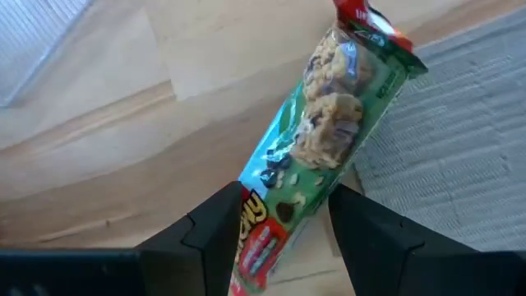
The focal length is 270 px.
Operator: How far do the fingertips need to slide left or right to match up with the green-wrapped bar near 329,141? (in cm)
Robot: Right: 1.1 cm
